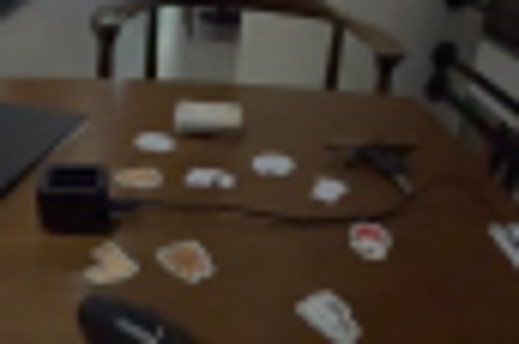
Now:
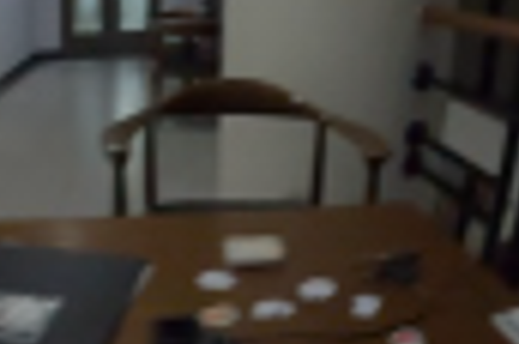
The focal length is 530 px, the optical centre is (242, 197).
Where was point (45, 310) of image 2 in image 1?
out of view
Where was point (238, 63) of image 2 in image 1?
out of view
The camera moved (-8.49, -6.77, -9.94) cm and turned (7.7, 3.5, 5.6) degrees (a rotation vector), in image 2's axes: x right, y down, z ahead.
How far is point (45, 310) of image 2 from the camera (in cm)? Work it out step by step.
Same point in image 1: out of view, so can't triangulate
Depth ≈ 49.5 cm
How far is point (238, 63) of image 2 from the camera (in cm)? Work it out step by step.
Same point in image 1: out of view, so can't triangulate
Depth ≈ 178.6 cm
